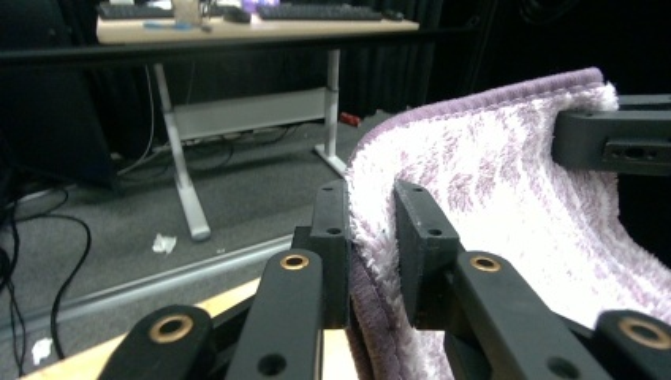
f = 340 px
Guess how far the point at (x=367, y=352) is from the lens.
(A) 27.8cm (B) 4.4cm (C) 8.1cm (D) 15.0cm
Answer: C
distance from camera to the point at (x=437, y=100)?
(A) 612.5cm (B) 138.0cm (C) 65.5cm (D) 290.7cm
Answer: B
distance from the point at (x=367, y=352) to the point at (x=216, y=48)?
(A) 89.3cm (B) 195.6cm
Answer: A
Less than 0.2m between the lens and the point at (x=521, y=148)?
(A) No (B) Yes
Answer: B
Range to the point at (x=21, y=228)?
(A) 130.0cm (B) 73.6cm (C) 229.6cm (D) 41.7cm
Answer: A
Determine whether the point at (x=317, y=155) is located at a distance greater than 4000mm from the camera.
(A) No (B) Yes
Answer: A
